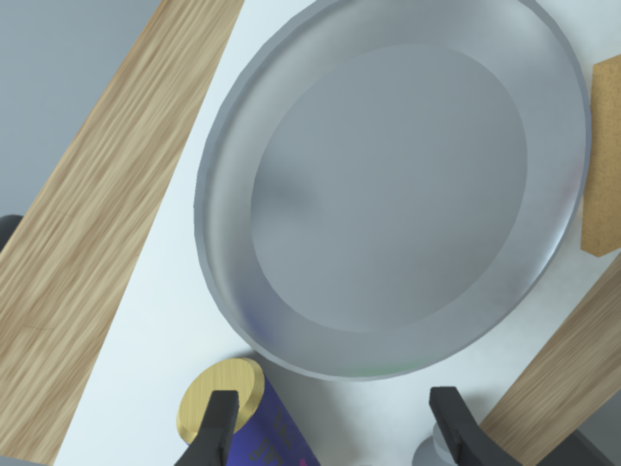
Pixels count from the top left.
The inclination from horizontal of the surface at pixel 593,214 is 90°.
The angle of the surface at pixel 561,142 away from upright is 56°.
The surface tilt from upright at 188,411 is 0°.
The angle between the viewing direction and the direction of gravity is 28°.
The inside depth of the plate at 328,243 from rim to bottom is 16 mm.
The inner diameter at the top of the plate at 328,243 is 222 mm.
